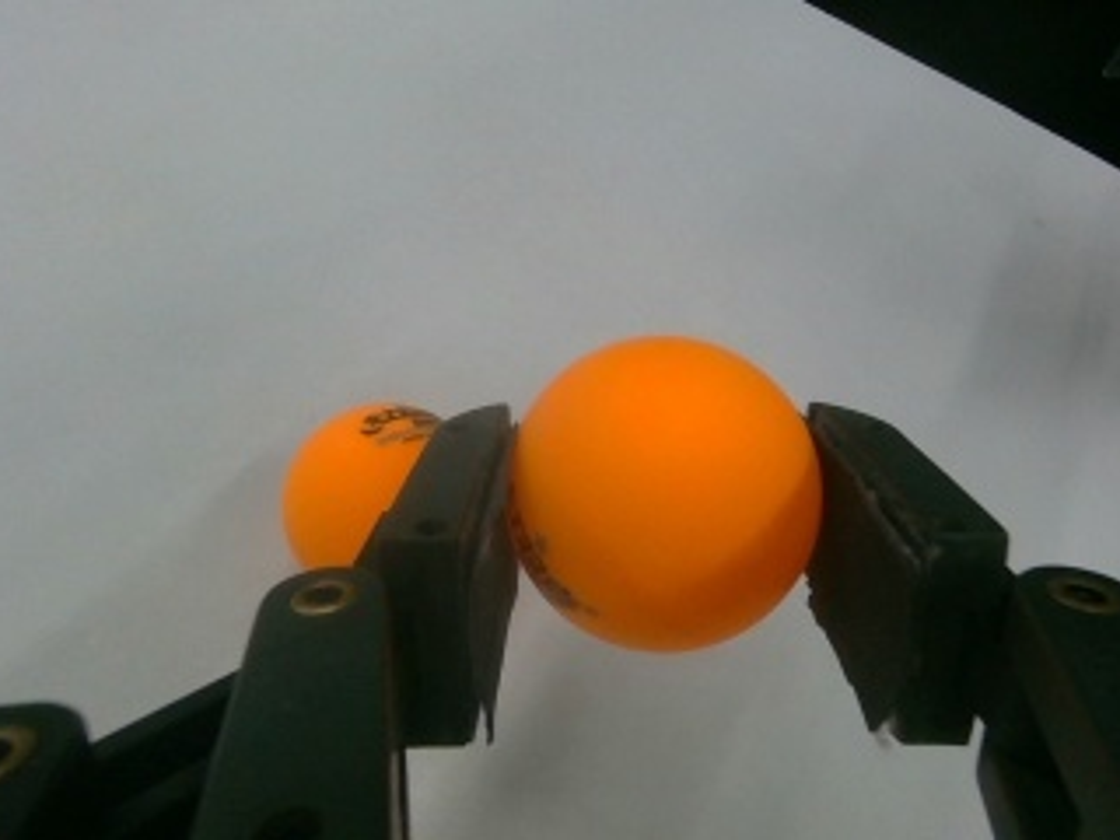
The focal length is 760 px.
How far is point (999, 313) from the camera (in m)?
0.28
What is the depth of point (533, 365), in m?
0.21
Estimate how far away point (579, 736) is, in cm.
15.6
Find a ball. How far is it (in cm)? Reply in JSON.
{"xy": [666, 491], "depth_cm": 7.1}
